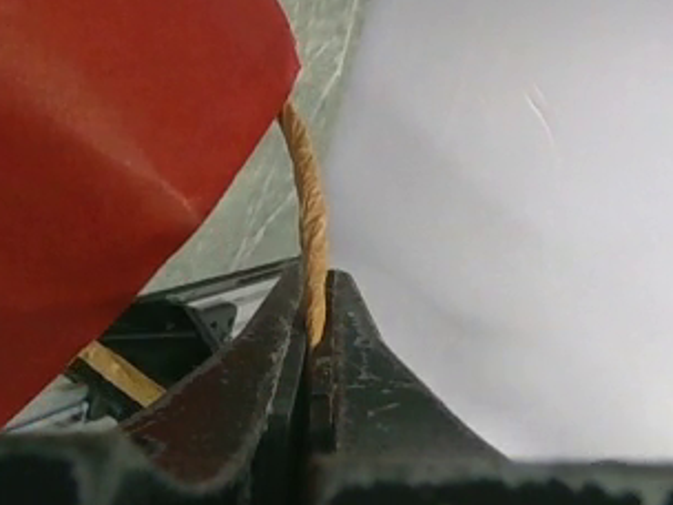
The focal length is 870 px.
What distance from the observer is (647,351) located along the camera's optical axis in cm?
89.7

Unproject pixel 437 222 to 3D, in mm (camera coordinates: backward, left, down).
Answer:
(-976, -114, -35)

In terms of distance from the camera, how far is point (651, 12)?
0.852 m

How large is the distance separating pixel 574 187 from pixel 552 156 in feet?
0.132

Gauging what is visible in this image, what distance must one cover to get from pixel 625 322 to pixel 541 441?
166 mm

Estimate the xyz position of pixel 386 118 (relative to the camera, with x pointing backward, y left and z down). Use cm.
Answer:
(-98.7, -5.8, -15.4)

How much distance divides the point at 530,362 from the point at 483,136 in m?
0.251

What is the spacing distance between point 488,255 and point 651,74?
258 mm

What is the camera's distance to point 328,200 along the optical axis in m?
1.031

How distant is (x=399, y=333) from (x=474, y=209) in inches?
6.76

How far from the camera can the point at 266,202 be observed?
87.8 cm

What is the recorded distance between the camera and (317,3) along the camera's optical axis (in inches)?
32.32

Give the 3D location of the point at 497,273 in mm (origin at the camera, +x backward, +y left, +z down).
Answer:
(-955, -177, 22)

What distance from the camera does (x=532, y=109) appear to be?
915mm

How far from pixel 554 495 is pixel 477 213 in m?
0.930

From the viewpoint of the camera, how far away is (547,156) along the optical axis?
35.97 inches

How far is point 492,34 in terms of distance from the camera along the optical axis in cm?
92.2

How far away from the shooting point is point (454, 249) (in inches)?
38.23
